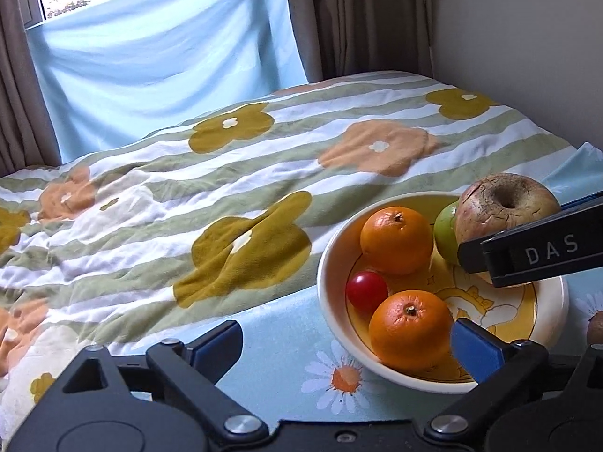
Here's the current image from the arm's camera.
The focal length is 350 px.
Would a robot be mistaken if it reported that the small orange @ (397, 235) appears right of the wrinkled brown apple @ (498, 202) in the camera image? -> Yes.
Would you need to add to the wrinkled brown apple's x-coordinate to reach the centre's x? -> No.
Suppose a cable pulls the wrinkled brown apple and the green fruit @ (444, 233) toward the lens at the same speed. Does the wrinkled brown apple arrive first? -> Yes.
